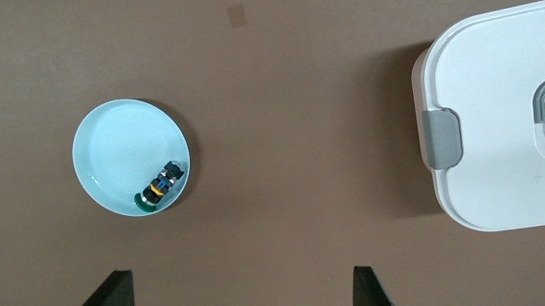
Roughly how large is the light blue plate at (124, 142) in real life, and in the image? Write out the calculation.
Actual span ~ 18.2 cm
Opposite edges: (131, 99), (131, 215)
Span in the image = 215 - 99 = 116 px
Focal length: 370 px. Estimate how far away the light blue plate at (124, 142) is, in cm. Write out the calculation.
Distance from the camera = focal length * actual span / span in the image = 370 * 18.2 / 116 = 58.1 cm
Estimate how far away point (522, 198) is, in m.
0.395
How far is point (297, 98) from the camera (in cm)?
54.7
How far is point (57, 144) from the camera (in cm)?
59.0
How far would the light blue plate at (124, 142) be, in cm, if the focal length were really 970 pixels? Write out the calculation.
Distance from the camera = focal length * actual span / span in the image = 970 * 18.2 / 116 = 152.2 cm
